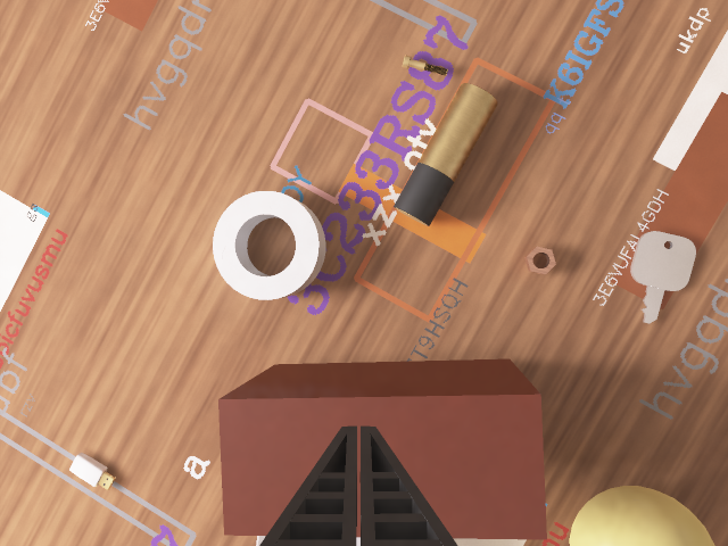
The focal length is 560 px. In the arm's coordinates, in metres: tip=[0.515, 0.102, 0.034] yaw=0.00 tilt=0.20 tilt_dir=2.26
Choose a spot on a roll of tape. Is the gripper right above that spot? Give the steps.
Roll of tape: at (240, 231)
Going straight down, the gripper lands at: (375, 410)
Offset right in the picture ≈ -0.077 m
Offset up in the picture ≈ 0.073 m
Picture right, in the arm's axes = (cos(yaw), sin(yaw)) = (cos(0.00), sin(0.00)) = (1.000, 0.000)
Picture up, in the arm's axes = (-sin(yaw), cos(yaw)) = (0.000, 1.000)
Move = offset right × picture right + offset up × picture up = -0.077 × (1.000, 0.000) + 0.073 × (0.000, 1.000) = (-0.077, 0.073) m
New position = tip + move = (0.515, 0.102) + (-0.077, 0.073) = (0.438, 0.175) m
Length of the move = √((-0.077)² + 0.073²) = 0.106 m
Lined up (within 0.02 m)? 0.106 ≥ 0.02, so no
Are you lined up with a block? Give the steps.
Block: at (421, 414)
Going straight down, the gripper lands at: (375, 410)
Offset right in the picture ≈ 0.018 m
Offset up in the picture ≈ -0.001 m
Picture right, in the arm's axes = (cos(yaw), sin(yaw)) = (cos(0.00), sin(0.00)) = (1.000, 0.000)
Picture up, in the arm's axes = (-sin(yaw), cos(yaw)) = (0.000, 1.000)
Move = offset right × picture right + offset up × picture up = 0.018 × (1.000, 0.000) + (-0.001) × (0.000, 1.000) = (0.018, -0.001) m
New position = tip + move = (0.515, 0.102) + (0.018, -0.001) = (0.533, 0.101) m
Length of the move = √(0.018² + (-0.001)²) = 0.018 m
Lined up (within 0.02 m)? 0.018 < 0.02, so yes
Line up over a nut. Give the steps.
Nut: at (548, 264)
Going straight down, the gripper lands at: (375, 410)
Offset right in the picture ≈ 0.080 m
Offset up in the picture ≈ 0.057 m
Picture right, in the arm's axes = (cos(yaw), sin(yaw)) = (cos(0.00), sin(0.00)) = (1.000, 0.000)
Picture up, in the arm's axes = (-sin(yaw), cos(yaw)) = (0.000, 1.000)
Move = offset right × picture right + offset up × picture up = 0.080 × (1.000, 0.000) + 0.057 × (0.000, 1.000) = (0.080, 0.057) m
New position = tip + move = (0.515, 0.102) + (0.080, 0.057) = (0.595, 0.159) m
Length of the move = √(0.080² + 0.057²) = 0.098 m
Lined up before the move (within 0.02 m)? 0.098 ≥ 0.02, so no
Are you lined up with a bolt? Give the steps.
Bolt: at (423, 66)
Going straight down, the gripper lands at: (375, 410)
Offset right in the picture ≈ 0.017 m
Offset up in the picture ≈ 0.159 m
Picture right, in the arm's axes = (cos(yaw), sin(yaw)) = (cos(0.00), sin(0.00)) = (1.000, 0.000)
Picture up, in the arm's axes = (-sin(yaw), cos(yaw)) = (0.000, 1.000)
Move = offset right × picture right + offset up × picture up = 0.017 × (1.000, 0.000) + 0.159 × (0.000, 1.000) = (0.017, 0.159) m
New position = tip + move = (0.515, 0.102) + (0.017, 0.159) = (0.532, 0.261) m
Length of the move = √(0.017² + 0.159²) = 0.160 m
Lined up (within 0.02 m)? 0.160 ≥ 0.02, so no
